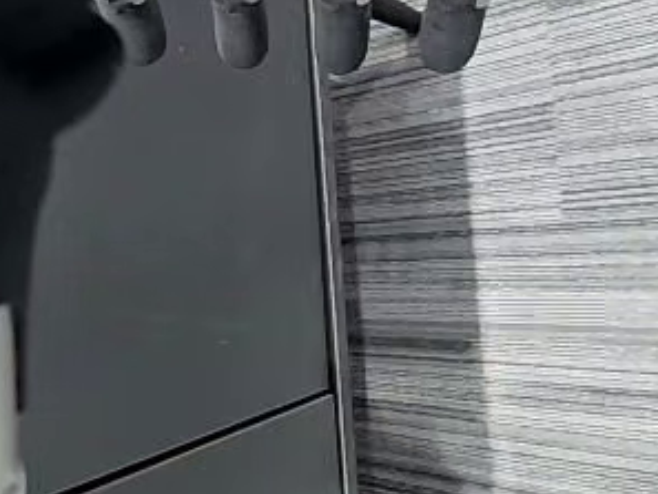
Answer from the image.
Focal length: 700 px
Which is farther from the spot the photo was taken from, the spot at [630, 284] or the spot at [142, 455]?
Probably the spot at [630, 284].

Depth to the spot at [470, 105], please. [cm] Roughly is fine.
Somewhere near 69 cm.

What is the distance between the camera and the spot at [528, 320], in cm? Roughly is fine.
Maybe 66 cm.

